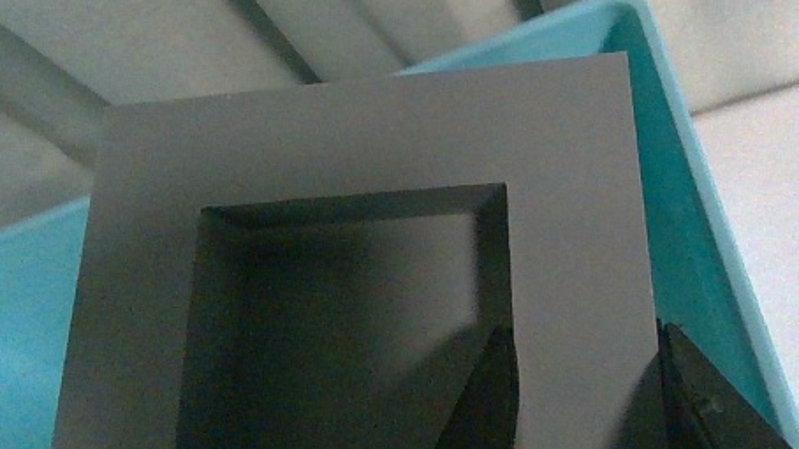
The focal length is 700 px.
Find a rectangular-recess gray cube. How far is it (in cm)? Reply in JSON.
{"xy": [308, 256], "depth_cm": 11.7}
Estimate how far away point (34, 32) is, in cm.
20.6
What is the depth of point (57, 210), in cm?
26.9
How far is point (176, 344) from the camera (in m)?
0.103
